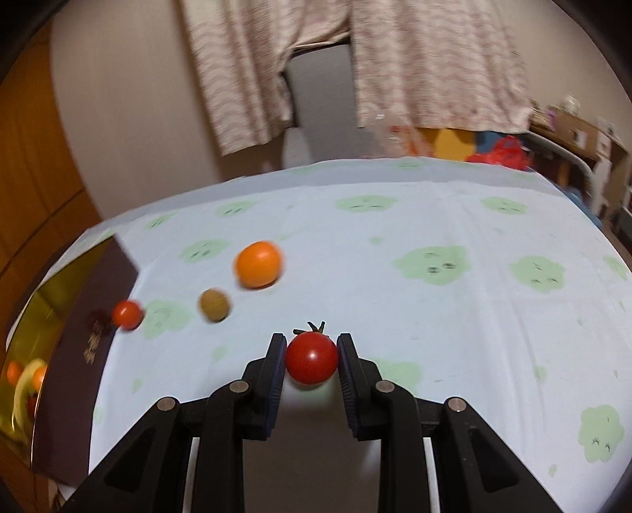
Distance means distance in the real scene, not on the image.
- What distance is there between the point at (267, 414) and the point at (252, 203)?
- Approximately 30.5 cm.
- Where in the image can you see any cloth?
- (434, 315)
